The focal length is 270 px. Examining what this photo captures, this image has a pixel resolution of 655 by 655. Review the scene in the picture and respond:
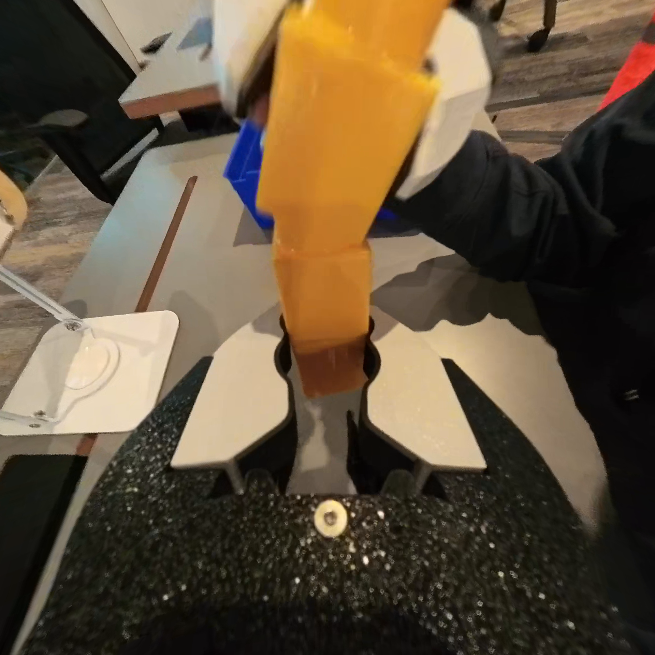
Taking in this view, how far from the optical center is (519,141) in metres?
1.50

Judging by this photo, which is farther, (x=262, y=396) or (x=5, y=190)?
(x=5, y=190)

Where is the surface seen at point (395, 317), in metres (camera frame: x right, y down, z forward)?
(0.085, -0.012, 0.343)

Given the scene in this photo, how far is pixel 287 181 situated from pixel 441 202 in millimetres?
196

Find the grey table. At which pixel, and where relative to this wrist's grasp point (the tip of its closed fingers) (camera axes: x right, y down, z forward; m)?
(198, 269), offset (-0.208, -0.084, 0.298)

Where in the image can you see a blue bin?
(244,173)

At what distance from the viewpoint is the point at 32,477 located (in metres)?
0.32

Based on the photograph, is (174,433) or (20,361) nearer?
(174,433)

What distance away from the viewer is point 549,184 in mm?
241

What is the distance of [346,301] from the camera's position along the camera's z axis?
0.10 m

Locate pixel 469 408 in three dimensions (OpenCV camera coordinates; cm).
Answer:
(3.9, 2.2, 7.6)

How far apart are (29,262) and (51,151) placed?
149.9 centimetres

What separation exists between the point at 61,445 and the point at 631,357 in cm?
58.9

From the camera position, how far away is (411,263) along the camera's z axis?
1.241 ft

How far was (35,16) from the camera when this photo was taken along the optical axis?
901 millimetres

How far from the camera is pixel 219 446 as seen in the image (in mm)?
66

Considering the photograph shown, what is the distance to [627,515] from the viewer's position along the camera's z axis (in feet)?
0.73

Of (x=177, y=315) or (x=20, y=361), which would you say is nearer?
(x=177, y=315)

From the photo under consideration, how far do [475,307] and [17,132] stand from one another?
12.666ft
